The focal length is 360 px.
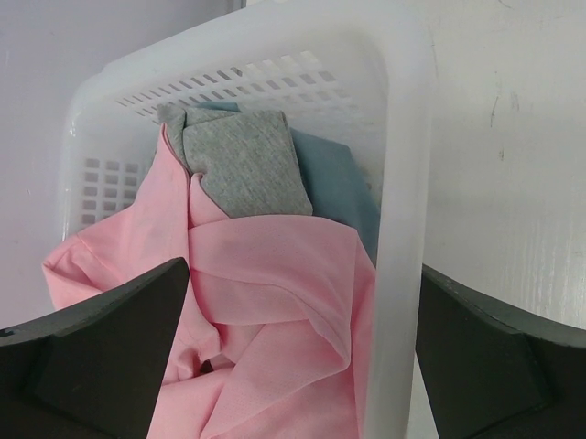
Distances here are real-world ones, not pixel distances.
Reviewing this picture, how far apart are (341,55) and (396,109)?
42 millimetres

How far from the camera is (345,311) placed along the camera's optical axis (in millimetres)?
156

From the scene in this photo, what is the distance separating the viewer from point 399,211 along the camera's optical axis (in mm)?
105

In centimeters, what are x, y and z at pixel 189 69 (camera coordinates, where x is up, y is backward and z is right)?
(7.7, -17.8, -5.3)

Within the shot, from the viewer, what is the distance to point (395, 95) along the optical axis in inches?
4.19

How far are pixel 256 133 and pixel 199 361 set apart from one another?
12.3 cm

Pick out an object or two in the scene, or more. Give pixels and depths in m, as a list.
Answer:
- crumpled pale pink t-shirt (265, 311): 0.164 m
- grey garment (243, 165): 0.185 m
- white lattice basket (403, 183): 0.105 m

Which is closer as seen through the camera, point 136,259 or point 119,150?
point 136,259

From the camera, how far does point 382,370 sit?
10.6cm

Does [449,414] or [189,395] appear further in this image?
[189,395]

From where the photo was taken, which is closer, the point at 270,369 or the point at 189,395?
the point at 270,369

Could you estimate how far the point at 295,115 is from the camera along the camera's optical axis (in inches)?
7.37

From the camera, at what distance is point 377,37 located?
11.1 cm

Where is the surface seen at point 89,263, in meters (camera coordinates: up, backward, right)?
(-0.028, -0.260, -0.151)

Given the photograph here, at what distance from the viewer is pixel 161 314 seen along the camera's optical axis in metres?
0.124

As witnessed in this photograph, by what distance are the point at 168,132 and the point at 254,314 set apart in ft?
0.385

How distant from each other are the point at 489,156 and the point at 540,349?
0.149 meters

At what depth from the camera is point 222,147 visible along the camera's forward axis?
0.194 metres
